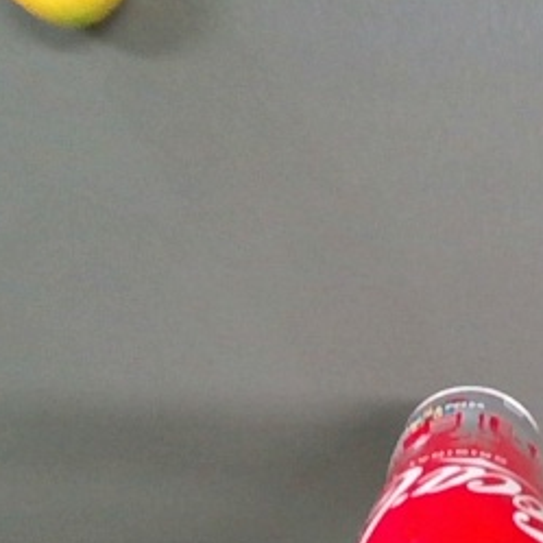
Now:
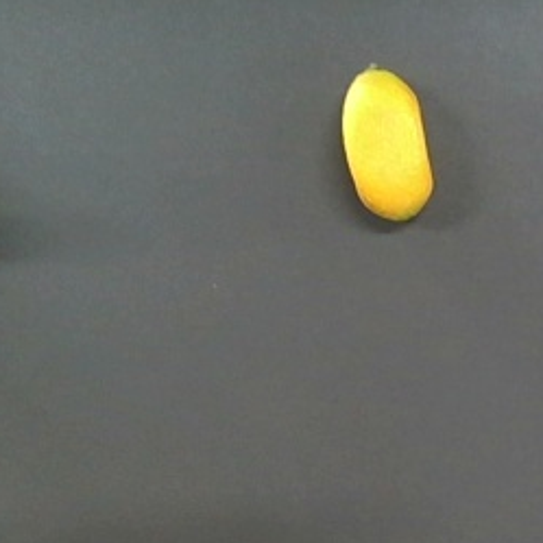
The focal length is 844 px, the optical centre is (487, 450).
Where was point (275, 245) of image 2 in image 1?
out of view
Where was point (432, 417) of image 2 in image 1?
[128, 346]
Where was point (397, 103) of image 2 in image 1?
out of view
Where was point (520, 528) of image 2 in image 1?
[254, 522]
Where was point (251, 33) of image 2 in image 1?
out of view
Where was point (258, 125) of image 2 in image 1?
out of view
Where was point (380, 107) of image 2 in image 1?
out of view
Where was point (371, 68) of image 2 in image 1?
out of view
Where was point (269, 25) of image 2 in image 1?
out of view
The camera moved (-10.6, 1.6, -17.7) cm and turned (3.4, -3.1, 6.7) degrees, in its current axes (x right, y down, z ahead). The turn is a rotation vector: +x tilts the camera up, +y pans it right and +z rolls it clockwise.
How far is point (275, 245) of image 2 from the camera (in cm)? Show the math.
Same point in image 1: out of view, so can't triangulate
Depth ≈ 52.5 cm
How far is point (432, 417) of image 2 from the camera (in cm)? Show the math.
Same point in image 1: (128, 346)
Lens distortion: small
Without the rotation = (128, 346) rotated by (-3.4, 3.1, -6.7) degrees = (176, 437)
Parallax in x = 176 - 432 = -256 px
Pixels from centre = 176 - 487 = -311 px
Depth = (focal length * move right - pixels from centre * move ahead) / parallax = (844 * (-10.6) - (-311) * (-17.7)) / (-256) = (-8946.4 - 5504.7) / (-256) = -14451.1 / (-256) = 56.4 cm
